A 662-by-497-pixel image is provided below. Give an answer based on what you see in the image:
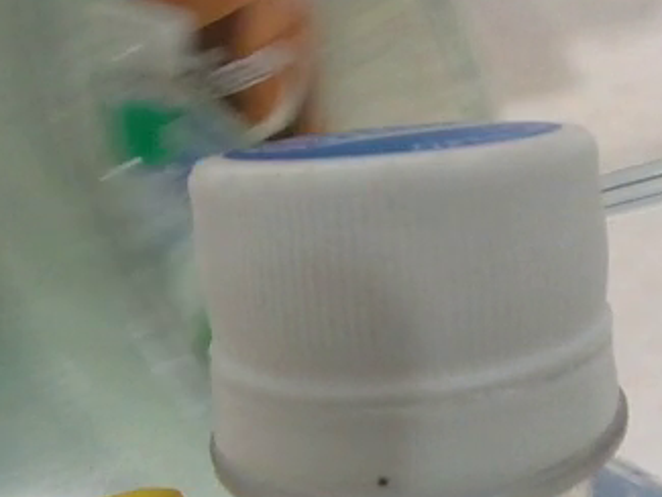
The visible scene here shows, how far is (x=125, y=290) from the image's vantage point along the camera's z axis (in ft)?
0.506

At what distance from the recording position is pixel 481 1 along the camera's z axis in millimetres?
632

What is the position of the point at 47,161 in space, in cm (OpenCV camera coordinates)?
(-5.0, -1.5, 15.2)

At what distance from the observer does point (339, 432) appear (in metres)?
0.074

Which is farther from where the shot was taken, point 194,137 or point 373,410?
point 194,137

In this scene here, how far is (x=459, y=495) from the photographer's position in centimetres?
7.2

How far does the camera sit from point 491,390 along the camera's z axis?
7.2 centimetres

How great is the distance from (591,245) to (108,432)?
130 mm

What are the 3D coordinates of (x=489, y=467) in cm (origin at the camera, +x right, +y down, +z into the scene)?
(1.5, 2.0, 7.2)

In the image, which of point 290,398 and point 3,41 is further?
point 3,41

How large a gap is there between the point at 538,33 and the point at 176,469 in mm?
575

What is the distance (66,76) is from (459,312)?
0.106m

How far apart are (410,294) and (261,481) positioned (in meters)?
0.025

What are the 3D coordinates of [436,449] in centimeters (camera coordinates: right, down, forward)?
(1.0, 1.8, 7.2)

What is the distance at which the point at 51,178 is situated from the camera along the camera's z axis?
15.2 centimetres

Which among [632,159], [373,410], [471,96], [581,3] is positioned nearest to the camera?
[373,410]

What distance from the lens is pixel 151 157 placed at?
26.8 centimetres

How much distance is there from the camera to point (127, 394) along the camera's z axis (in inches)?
6.51

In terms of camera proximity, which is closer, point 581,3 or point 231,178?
point 231,178

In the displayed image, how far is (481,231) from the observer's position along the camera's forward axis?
0.071 metres

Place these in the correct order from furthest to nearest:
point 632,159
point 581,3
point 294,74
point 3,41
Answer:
point 632,159 > point 581,3 > point 294,74 > point 3,41
